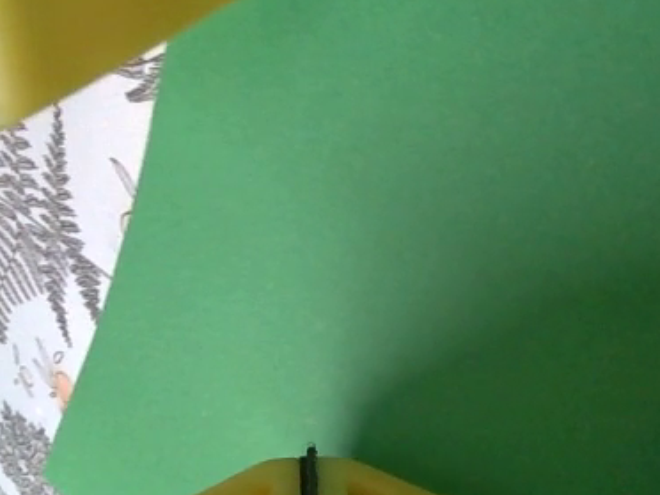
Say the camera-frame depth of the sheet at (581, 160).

6.6cm

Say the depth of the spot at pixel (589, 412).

7.2cm

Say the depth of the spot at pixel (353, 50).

7.9cm

